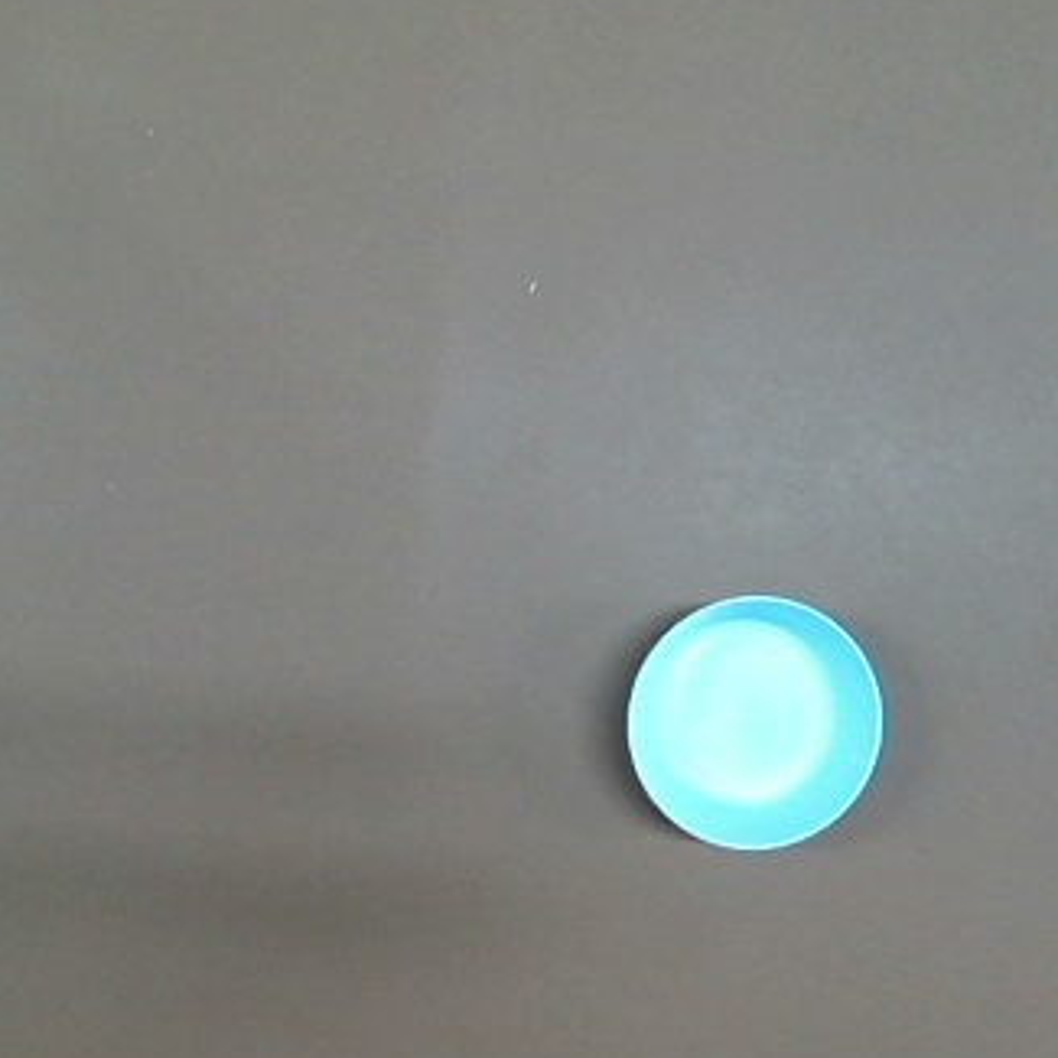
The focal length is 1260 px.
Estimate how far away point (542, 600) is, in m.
0.629
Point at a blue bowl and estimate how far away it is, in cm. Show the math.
Position in the image: (753, 704)
Opposite edges: (629, 722), (880, 722)
Size in the image = 880 - 629 = 251 px
Actual size: about 12.1 cm
Depth = focal length * actual size / size in the image = 1260 * 12.1 / 251 = 60.7 cm
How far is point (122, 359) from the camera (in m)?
0.613
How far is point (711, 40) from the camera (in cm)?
60.2
